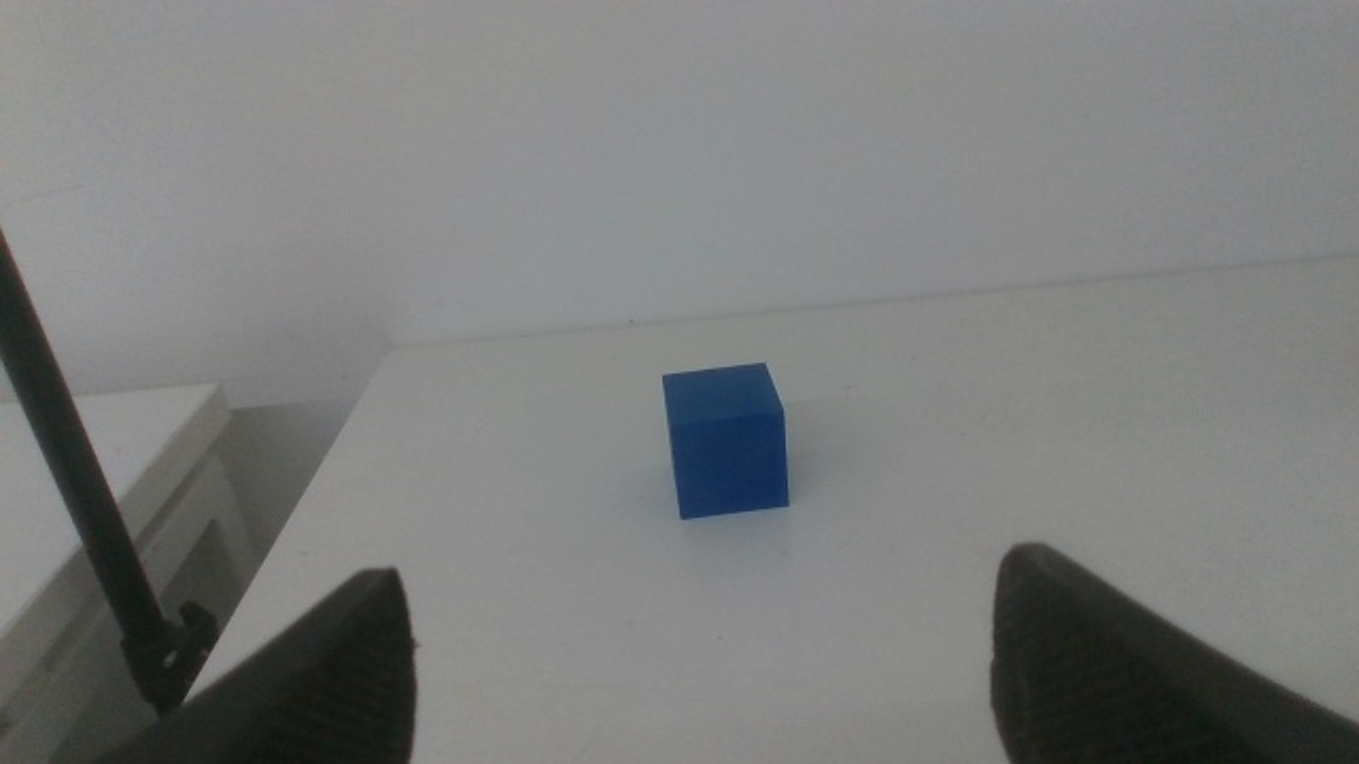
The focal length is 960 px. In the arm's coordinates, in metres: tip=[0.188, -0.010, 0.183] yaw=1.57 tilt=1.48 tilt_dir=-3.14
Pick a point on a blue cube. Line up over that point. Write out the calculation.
Blue cube: pixel (725, 440)
Going straight down, the gripper lands: below the picture
Gap right in the picture ≈ 0.007 m
Gap up in the picture ≈ 0.271 m
Picture right, in the arm's axes = (cos(yaw), sin(yaw)) = (cos(1.57), sin(1.57)) = (0.001, 1.000)
Picture up, in the arm's axes = (-sin(yaw), cos(yaw)) = (-1.000, 0.001)
Move = gap right · picture right + gap up · picture up = 0.007 · (0.001, 1.000) + 0.271 · (-1.000, 0.001) = (-0.271, 0.007) m
Goal = tip + move = (0.188, -0.010) + (-0.271, 0.007) = (-0.083, -0.003) m
Distance to move = √((-0.271)² + 0.007²) = 0.271 m
Lined up before moving (within 0.02 m)? 0.271 ≥ 0.02, so no
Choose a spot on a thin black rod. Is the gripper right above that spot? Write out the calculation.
Thin black rod: pixel (77, 478)
Going straight down, the gripper lands: below the picture
Gap right in the picture ≈ -0.267 m
Gap up in the picture ≈ 0.255 m
Picture right, in the arm's axes = (cos(yaw), sin(yaw)) = (cos(1.57), sin(1.57)) = (0.001, 1.000)
Picture up, in the arm's axes = (-sin(yaw), cos(yaw)) = (-1.000, 0.001)
Move = gap right · picture right + gap up · picture up = -0.267 · (0.001, 1.000) + 0.255 · (-1.000, 0.001) = (-0.255, -0.267) m
Goal = tip + move = (0.188, -0.010) + (-0.255, -0.267) = (-0.067, -0.277) m
Distance to move = √((-0.255)² + (-0.267)²) = 0.369 m
Lined up (within 0.02 m)? 0.369 ≥ 0.02, so no
